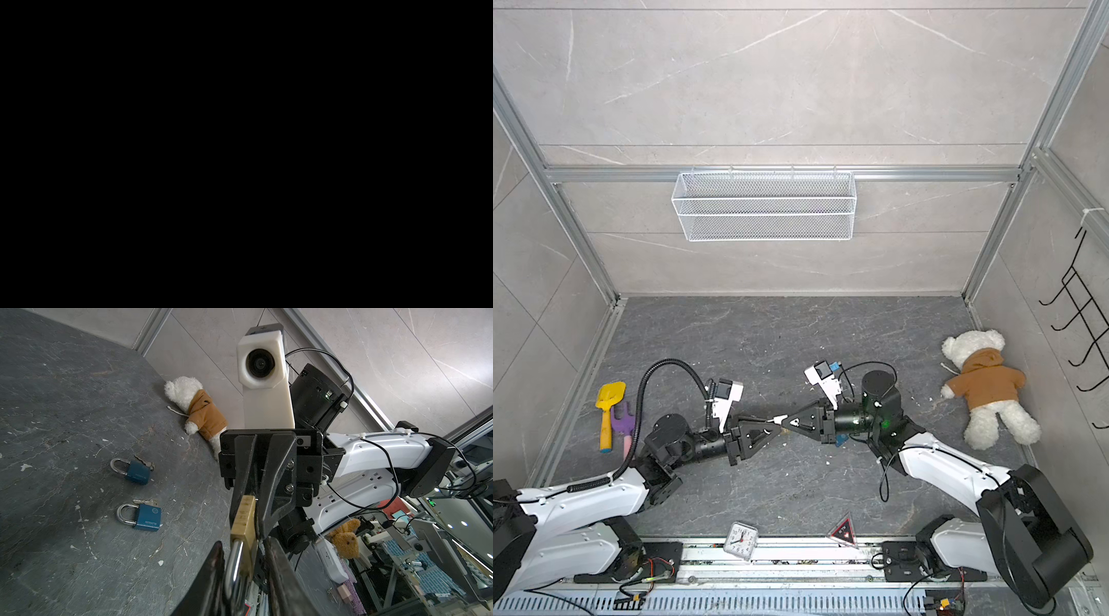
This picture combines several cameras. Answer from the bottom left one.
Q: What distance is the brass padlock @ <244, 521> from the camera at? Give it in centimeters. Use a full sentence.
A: The brass padlock @ <244, 521> is at a depth of 8.9 centimeters.
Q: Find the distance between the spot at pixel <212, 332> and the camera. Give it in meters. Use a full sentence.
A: From the viewpoint of this photo, the spot at pixel <212, 332> is 0.646 meters away.
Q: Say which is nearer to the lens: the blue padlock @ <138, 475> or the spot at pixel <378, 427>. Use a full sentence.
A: From the camera's viewpoint, the closer of the blue padlock @ <138, 475> and the spot at pixel <378, 427> is the blue padlock @ <138, 475>.
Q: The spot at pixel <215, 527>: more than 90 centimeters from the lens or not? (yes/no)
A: no
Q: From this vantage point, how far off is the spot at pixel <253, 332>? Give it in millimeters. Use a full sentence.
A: The range from the camera to the spot at pixel <253, 332> is 129 millimeters.
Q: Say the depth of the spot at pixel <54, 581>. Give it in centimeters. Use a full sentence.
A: The depth of the spot at pixel <54, 581> is 17.2 centimeters.
